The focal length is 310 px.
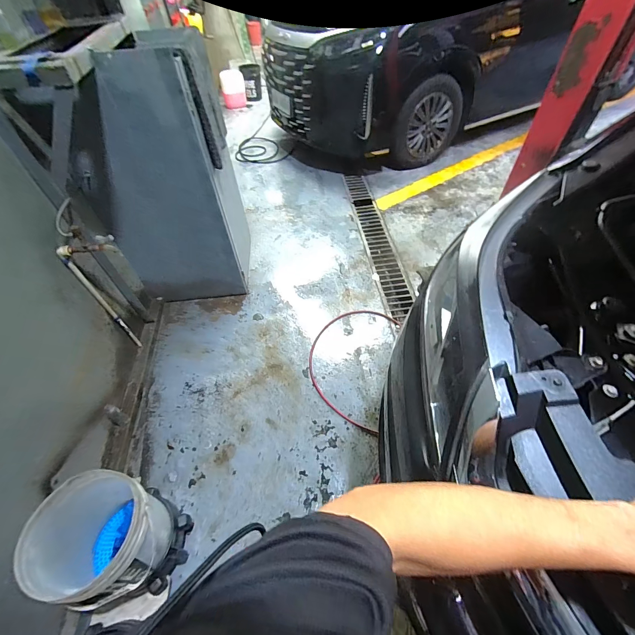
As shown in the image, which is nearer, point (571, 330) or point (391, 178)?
point (571, 330)

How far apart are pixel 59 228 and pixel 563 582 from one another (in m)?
1.63

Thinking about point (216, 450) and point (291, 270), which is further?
point (291, 270)

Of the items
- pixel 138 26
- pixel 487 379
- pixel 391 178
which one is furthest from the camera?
pixel 391 178

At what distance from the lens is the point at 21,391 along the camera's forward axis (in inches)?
43.53

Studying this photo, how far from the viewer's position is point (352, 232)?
2.26m

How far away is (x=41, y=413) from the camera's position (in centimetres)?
119.4

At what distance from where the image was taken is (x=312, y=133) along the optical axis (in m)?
2.53

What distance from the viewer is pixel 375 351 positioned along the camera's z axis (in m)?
1.64

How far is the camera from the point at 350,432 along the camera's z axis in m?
1.41

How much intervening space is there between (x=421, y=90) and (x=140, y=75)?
1971 mm

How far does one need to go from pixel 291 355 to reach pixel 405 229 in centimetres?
125.8

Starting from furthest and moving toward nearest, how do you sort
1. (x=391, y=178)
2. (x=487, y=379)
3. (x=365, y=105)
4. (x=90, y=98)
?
(x=391, y=178)
(x=365, y=105)
(x=90, y=98)
(x=487, y=379)

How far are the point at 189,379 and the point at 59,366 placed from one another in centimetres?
54.2

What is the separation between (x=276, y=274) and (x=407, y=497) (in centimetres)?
189.1

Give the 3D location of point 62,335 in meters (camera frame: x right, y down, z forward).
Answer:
(-1.031, 0.072, 1.260)

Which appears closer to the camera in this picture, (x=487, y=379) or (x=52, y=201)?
(x=487, y=379)

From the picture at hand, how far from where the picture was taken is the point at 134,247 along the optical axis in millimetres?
1729

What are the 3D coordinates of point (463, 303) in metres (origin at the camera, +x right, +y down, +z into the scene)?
(0.233, -0.023, 0.499)

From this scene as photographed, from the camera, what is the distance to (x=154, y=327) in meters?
1.81

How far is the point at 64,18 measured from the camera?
130.9cm

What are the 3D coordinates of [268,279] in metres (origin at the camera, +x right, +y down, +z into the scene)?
(-0.318, -0.248, 2.036)

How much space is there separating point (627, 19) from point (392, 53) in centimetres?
133.3
